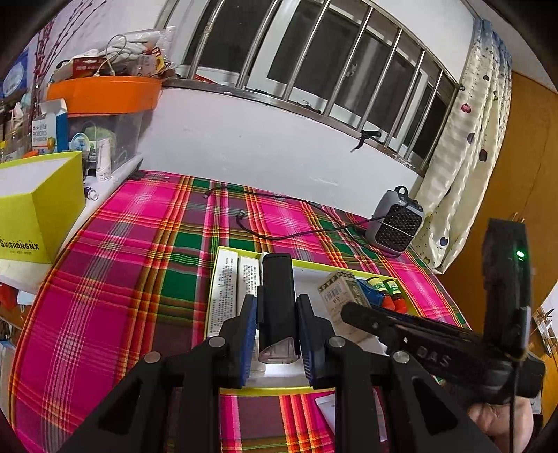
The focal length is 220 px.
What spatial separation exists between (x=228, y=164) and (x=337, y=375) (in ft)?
2.046

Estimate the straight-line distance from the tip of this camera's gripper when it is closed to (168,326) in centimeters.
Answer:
11.7

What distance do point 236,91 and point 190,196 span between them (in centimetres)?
34.7

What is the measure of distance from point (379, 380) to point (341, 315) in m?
0.110

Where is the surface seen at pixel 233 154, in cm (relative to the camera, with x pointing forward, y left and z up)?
(57.9, 12.6, 26.5)

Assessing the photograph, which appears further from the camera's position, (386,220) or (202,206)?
(386,220)

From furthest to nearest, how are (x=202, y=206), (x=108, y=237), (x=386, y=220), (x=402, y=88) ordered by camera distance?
1. (x=402, y=88)
2. (x=386, y=220)
3. (x=202, y=206)
4. (x=108, y=237)

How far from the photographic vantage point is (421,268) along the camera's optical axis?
18.14 inches

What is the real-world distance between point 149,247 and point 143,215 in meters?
0.079

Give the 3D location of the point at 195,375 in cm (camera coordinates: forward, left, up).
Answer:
(6.1, 2.8, -4.6)

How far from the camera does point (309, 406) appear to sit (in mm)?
150

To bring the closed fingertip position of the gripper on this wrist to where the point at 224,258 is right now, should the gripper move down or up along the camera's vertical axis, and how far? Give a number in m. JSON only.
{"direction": "up", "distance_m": 0.021}

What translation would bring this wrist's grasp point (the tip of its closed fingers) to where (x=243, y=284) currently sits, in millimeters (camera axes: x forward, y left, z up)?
(70, 32, -3)

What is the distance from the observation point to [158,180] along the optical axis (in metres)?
0.381

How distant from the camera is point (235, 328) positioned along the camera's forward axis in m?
0.094

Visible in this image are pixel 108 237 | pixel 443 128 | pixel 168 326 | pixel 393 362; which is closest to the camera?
pixel 393 362

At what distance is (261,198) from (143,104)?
13.64 inches

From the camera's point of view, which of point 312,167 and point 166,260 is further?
point 312,167

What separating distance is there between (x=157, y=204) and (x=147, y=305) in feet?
0.660

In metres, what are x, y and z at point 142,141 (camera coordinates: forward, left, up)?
(0.476, 0.386, 0.296)

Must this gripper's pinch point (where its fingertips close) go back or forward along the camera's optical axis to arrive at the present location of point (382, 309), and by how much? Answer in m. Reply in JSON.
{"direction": "forward", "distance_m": 0.049}

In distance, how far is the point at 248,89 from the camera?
52.1 centimetres

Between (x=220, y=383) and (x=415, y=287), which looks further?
(x=415, y=287)

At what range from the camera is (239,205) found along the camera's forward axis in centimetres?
39.9

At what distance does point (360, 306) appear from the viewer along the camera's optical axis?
0.161 metres

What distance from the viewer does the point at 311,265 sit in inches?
10.45

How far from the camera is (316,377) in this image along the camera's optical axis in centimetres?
6.7
